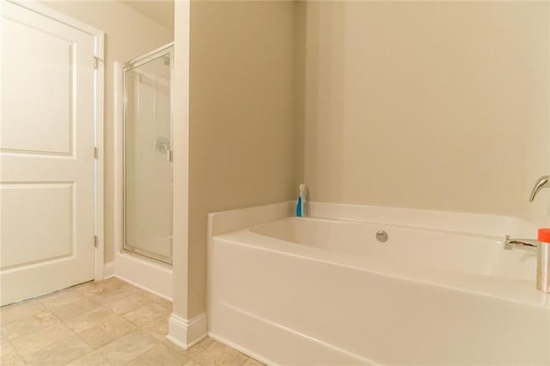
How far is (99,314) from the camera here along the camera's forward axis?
4.40 feet

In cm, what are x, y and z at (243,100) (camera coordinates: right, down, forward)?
(-18, -47, 138)

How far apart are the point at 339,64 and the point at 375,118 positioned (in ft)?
1.55

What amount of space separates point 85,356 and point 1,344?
0.45m

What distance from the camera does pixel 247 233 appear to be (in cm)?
124

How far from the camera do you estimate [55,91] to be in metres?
1.63

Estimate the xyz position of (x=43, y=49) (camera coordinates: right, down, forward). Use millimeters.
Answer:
(-1507, -870, 1566)

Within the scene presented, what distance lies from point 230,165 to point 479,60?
1.40m

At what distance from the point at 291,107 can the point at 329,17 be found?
2.18 ft

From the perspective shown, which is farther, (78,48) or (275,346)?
(78,48)

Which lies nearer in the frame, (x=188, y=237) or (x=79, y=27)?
(x=188, y=237)

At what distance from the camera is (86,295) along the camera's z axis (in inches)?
61.6

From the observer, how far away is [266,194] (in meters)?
1.57

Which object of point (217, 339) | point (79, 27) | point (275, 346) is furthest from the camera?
point (79, 27)

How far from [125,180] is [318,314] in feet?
5.94

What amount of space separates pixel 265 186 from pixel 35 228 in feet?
4.95

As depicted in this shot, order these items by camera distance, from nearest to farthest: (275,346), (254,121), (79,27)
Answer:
(275,346), (254,121), (79,27)

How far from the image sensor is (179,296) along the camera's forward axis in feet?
3.71

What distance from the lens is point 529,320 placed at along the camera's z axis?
58 cm

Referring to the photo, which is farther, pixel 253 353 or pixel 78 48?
pixel 78 48

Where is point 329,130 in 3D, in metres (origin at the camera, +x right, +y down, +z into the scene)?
(0.39, -0.38, 1.71)

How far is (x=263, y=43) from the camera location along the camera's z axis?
1.51 m

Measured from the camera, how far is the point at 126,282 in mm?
1790
